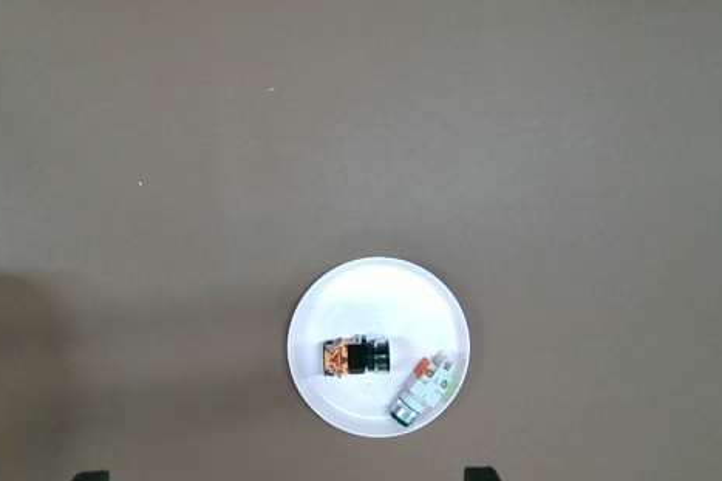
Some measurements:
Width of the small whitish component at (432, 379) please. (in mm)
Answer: 39 mm.
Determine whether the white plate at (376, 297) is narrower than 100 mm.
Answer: No.
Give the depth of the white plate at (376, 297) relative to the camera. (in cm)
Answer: 61.9 cm.
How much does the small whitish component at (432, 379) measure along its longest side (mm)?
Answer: 85 mm.
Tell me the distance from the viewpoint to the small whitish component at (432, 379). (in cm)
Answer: 59.2 cm.
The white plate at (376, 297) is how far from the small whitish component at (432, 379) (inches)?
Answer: 3.9 in.
